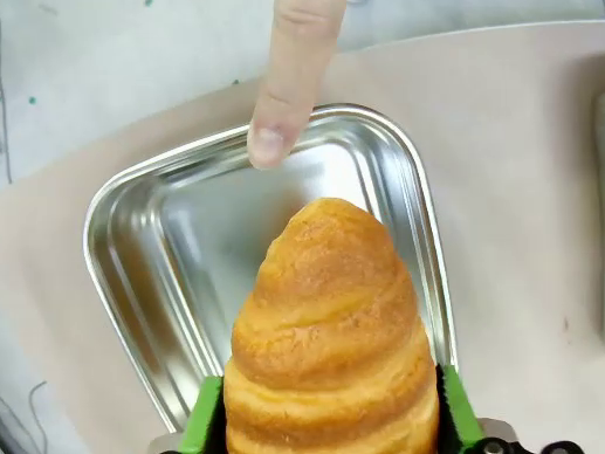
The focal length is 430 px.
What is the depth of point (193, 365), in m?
0.216
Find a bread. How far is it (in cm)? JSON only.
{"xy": [331, 387], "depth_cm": 9.9}
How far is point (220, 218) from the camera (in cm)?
19.7
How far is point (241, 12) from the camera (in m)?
0.904
